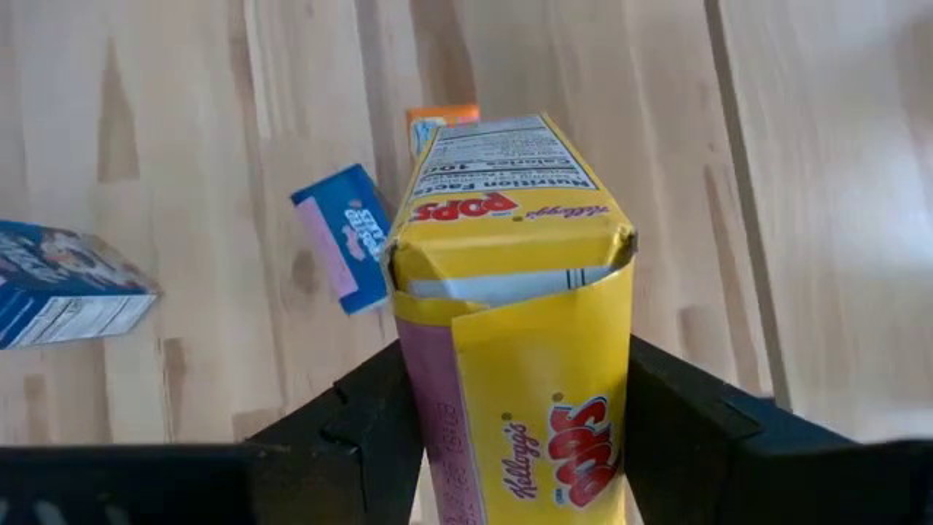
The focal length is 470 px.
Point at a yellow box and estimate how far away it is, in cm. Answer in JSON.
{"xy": [510, 255], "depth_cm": 6.8}
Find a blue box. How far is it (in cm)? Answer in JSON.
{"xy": [76, 293], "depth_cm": 27.9}
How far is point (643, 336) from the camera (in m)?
0.381
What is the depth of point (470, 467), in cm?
8.1
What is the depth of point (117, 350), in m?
0.356
